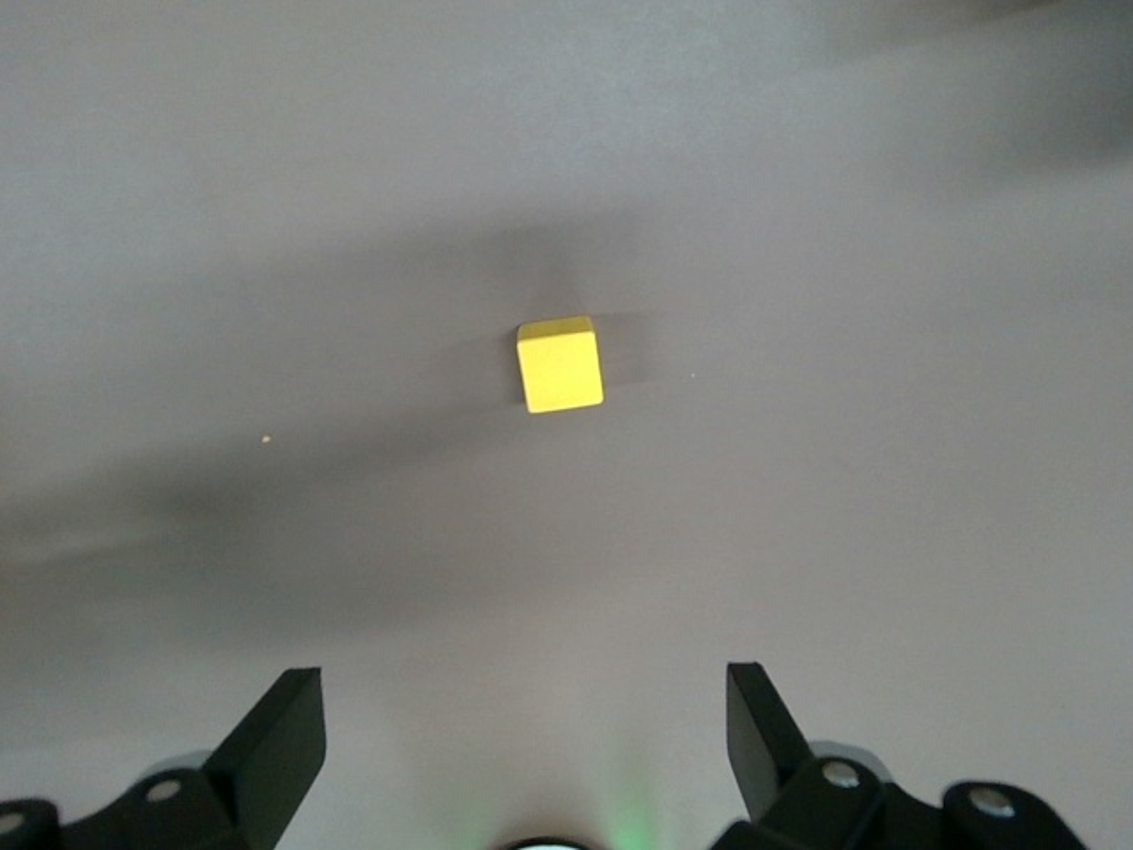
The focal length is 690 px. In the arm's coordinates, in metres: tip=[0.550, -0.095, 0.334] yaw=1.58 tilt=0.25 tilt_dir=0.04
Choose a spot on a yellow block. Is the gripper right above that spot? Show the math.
Yellow block: pixel (562, 363)
Spot straight below the gripper: (545, 359)
Error right in the picture ≈ 0.011 m
Error up in the picture ≈ -0.003 m
Picture right, in the arm's axes = (cos(yaw), sin(yaw)) = (cos(1.58), sin(1.58)) = (-0.009, 1.000)
Picture up, in the arm's axes = (-sin(yaw), cos(yaw)) = (-1.000, -0.009)
Move = error right * picture right + error up * picture up = 0.011 * (-0.009, 1.000) + (-0.003) * (-1.000, -0.009) = (0.003, 0.011) m
Target = tip + move = (0.550, -0.095) + (0.003, 0.011) = (0.553, -0.084) m
Length of the move = sqrt(0.003^2 + 0.011^2) = 0.011 m
Lined up (within 0.02 m)? 0.011 < 0.02, so yes
